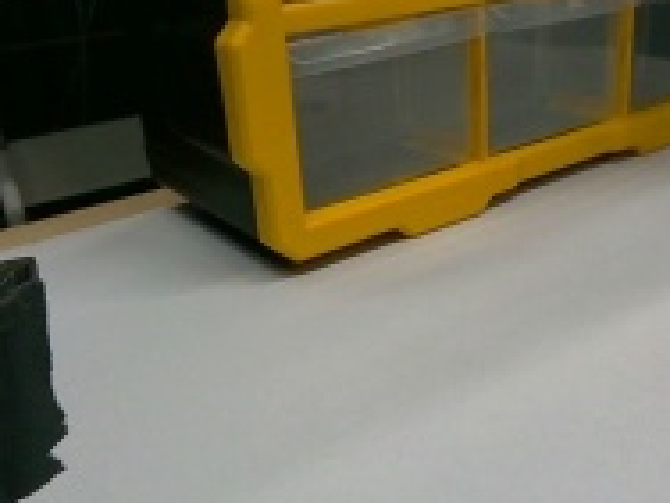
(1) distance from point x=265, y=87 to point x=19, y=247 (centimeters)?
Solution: 19.9 cm
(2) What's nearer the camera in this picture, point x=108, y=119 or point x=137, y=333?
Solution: Point x=137, y=333
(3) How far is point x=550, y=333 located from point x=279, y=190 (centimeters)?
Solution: 13.2 cm
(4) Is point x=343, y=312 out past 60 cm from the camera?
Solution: No
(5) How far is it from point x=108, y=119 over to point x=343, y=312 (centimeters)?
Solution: 162.1 cm
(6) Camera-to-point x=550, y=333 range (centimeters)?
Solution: 29.8 cm
